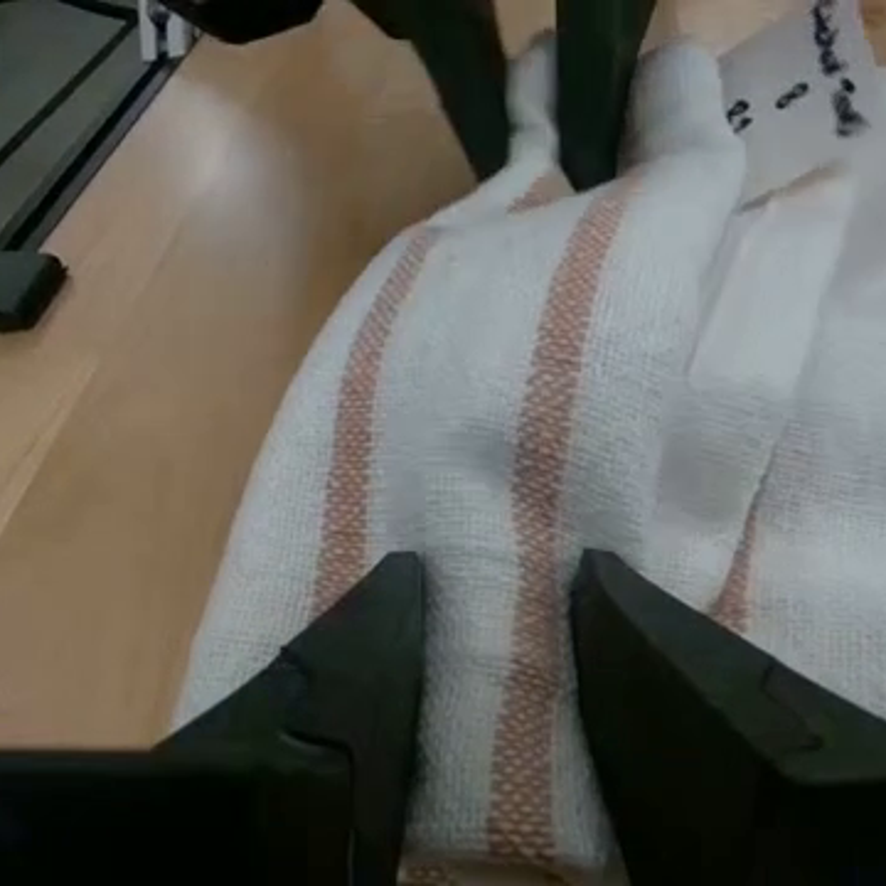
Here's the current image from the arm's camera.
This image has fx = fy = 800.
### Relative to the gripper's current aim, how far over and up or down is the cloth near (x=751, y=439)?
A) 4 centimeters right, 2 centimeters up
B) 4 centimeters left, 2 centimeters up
A

